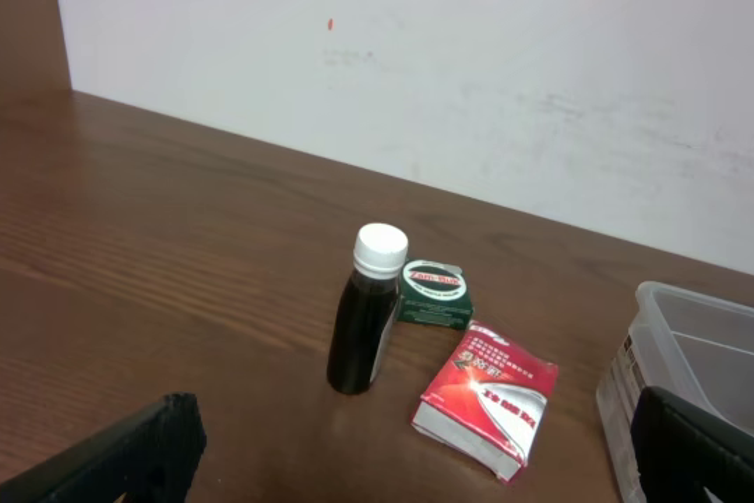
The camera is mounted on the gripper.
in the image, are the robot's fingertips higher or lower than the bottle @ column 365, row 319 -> lower
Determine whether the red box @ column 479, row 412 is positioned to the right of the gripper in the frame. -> yes
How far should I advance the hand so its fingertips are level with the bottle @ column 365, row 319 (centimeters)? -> about 15cm
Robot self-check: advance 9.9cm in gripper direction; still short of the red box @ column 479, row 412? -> yes
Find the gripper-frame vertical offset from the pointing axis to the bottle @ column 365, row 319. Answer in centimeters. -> 8cm down
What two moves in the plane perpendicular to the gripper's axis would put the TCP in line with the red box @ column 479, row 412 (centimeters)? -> 4cm right, 13cm down
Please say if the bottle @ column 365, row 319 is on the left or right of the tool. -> left
